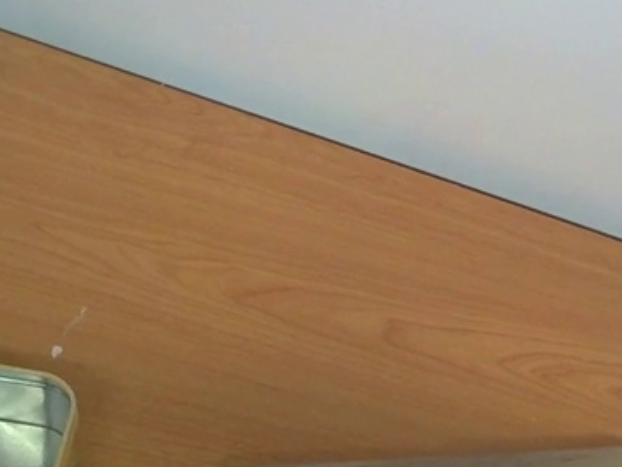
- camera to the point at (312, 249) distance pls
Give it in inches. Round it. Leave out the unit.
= 20
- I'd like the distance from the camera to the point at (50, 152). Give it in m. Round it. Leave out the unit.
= 0.51
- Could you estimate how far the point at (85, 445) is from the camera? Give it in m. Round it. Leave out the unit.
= 0.36
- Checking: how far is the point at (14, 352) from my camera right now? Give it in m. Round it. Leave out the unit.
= 0.39
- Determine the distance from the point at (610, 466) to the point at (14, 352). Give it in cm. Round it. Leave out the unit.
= 37
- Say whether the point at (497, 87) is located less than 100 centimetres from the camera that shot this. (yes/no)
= Yes.
